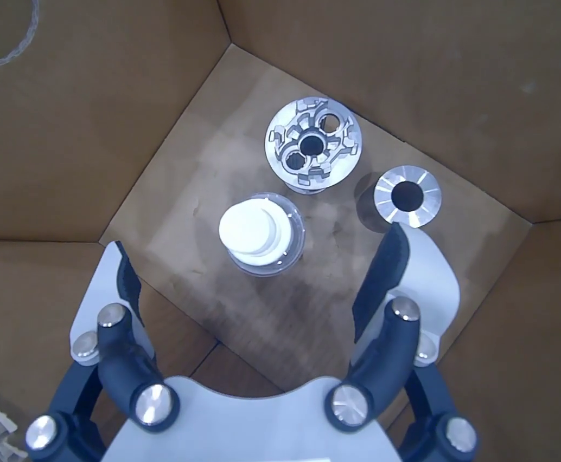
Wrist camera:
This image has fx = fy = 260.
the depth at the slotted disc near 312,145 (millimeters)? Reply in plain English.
164 mm.
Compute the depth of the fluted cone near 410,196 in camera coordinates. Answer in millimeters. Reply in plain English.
Somewhere near 165 mm.
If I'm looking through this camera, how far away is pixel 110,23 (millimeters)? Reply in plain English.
Pixel 110,23 sits about 130 mm away.
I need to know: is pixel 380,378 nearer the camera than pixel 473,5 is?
yes
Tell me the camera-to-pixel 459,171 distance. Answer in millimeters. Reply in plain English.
Somewhere near 201 mm.
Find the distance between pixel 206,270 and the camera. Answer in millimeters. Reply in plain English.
224 mm, roughly.
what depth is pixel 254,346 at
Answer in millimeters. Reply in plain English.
Looks like 217 mm.
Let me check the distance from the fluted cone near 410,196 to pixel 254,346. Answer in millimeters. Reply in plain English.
approx 162 mm
